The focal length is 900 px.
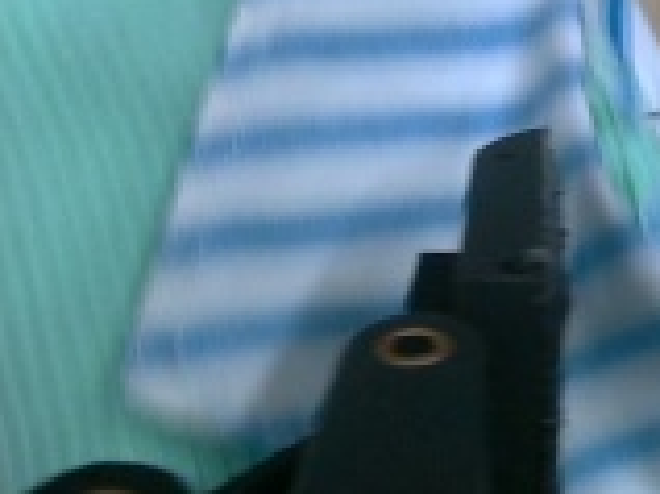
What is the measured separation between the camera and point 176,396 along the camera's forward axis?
0.126 metres

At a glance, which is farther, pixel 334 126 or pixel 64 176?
pixel 64 176

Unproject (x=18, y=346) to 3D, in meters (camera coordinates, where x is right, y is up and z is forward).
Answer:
(-0.046, -0.014, 0.153)

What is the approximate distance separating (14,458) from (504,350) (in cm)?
9.6

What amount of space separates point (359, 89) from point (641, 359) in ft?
0.173

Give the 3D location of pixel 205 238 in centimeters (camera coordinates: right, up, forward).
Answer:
(-1.6, 0.1, 13.2)

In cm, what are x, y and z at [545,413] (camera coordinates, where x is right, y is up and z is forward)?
(1.8, -1.4, 7.4)

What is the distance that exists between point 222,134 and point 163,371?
33 mm

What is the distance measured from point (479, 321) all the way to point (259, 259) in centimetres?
5.5

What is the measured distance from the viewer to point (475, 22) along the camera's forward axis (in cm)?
13.6

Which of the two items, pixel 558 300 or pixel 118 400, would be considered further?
pixel 118 400

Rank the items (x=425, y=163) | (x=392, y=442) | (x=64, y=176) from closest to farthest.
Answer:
(x=392, y=442)
(x=425, y=163)
(x=64, y=176)

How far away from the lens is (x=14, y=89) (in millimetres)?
166

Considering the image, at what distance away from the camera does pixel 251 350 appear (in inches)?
4.70

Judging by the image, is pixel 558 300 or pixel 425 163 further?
pixel 425 163

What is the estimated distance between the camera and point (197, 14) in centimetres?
17.2

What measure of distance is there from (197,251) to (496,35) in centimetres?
5.4

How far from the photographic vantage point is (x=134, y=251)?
15.7 cm

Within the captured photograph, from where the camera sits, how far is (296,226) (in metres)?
0.123

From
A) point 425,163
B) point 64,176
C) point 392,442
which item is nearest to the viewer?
point 392,442

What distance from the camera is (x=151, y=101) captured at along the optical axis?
0.165m

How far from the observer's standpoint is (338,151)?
0.124 meters

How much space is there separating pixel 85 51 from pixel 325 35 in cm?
5.6
